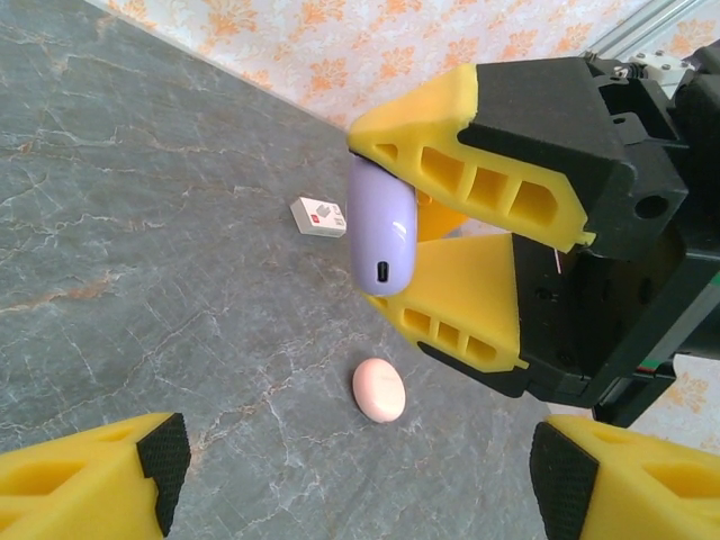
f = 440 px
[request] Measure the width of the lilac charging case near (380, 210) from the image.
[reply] Roughly 1.9 cm.
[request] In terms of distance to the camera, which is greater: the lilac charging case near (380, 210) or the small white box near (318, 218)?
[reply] It would be the small white box.
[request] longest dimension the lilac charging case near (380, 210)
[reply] Maybe 3.7 cm.
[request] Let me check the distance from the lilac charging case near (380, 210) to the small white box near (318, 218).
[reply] About 28.1 cm apart.
